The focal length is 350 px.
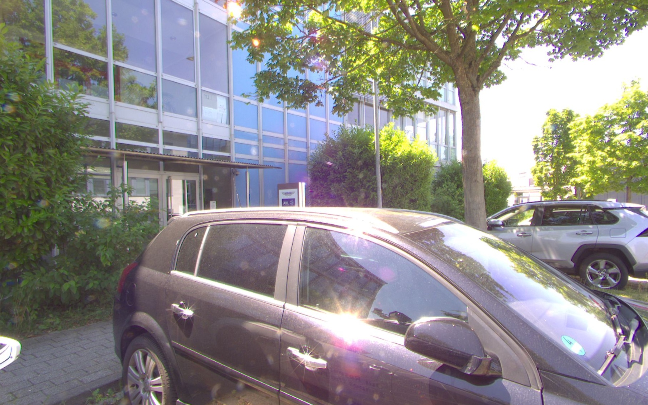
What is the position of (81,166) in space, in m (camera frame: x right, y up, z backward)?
(-3.21, 0.46, -4.74)

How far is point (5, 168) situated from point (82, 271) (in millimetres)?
1637

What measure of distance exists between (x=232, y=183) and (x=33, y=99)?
736 centimetres

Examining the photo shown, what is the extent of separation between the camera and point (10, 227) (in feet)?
13.1

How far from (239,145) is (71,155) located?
731cm

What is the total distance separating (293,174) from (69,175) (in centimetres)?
918

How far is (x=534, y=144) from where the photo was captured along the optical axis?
25.6m

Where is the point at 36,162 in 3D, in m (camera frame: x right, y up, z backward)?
(-3.39, 0.45, -4.24)

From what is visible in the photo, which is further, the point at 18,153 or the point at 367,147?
the point at 367,147

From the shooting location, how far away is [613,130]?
1918 cm

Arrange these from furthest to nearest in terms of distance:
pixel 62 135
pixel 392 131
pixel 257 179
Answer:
pixel 257 179 > pixel 392 131 > pixel 62 135

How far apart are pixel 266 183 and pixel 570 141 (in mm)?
22998

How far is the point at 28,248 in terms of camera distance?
4.48m

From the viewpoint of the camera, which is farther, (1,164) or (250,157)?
(250,157)

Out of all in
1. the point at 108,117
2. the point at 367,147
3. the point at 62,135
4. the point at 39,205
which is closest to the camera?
the point at 39,205

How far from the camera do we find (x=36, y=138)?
433 centimetres

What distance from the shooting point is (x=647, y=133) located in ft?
65.8

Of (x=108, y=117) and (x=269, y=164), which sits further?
(x=269, y=164)

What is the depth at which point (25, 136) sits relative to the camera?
4150 millimetres

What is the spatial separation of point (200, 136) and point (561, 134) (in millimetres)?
24321

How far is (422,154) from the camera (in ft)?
38.7

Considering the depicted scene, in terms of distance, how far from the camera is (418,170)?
39.0 feet

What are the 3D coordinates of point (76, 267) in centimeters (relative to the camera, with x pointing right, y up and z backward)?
(-344, -87, -498)
